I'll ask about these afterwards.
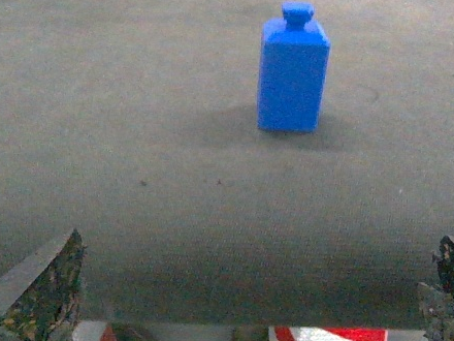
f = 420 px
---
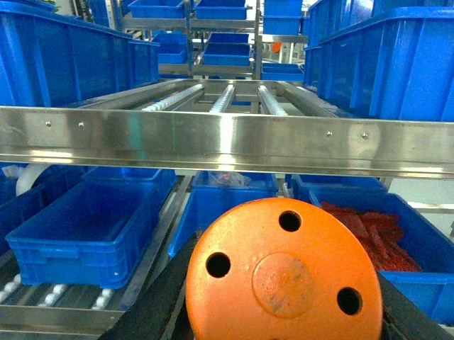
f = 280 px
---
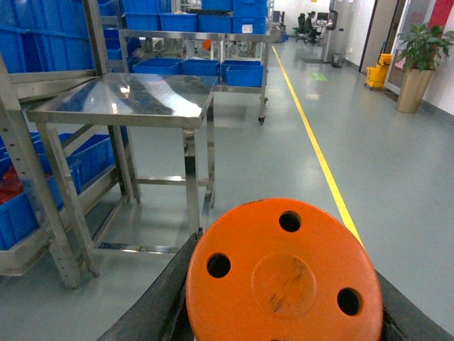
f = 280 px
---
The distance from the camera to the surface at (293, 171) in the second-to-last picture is 49 cm.
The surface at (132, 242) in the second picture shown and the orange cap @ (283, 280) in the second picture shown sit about 91 cm from each other.
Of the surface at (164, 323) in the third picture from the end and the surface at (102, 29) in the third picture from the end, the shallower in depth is the surface at (164, 323) in the third picture from the end.
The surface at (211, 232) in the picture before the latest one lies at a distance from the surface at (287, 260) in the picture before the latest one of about 2 cm.
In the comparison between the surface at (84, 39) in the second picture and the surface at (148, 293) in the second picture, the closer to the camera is the surface at (148, 293) in the second picture.
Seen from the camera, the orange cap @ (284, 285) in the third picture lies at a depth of 6 cm.
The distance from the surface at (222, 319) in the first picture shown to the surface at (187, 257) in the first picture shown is 4 cm.
